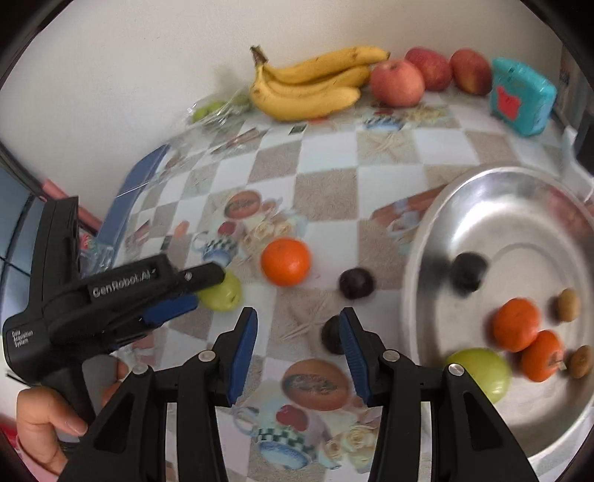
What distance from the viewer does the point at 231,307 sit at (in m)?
0.187

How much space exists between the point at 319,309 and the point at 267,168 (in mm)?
183

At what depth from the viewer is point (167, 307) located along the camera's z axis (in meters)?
0.183

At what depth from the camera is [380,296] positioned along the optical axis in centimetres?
15.8

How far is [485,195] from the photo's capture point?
135 millimetres

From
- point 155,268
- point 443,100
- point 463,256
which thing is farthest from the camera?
point 443,100

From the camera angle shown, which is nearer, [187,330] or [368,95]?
[187,330]

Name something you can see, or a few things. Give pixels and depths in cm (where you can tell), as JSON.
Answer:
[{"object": "dark plum", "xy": [332, 337], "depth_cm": 15.5}, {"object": "teal box", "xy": [521, 96]}, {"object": "steel tray", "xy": [427, 237], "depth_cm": 13.0}]

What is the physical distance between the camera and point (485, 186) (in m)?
0.130

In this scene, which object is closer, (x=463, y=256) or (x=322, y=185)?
(x=463, y=256)

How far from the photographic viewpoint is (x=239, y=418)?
0.503 ft

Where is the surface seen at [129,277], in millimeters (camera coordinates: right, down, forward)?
(-85, 11, 93)

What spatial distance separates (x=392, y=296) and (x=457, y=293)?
52 mm

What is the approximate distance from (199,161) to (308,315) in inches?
12.73

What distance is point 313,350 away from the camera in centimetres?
16.1

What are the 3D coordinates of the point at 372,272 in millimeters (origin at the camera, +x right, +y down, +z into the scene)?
(59, 14, 168)

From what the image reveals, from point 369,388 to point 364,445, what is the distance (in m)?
0.111

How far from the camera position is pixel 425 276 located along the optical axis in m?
0.131
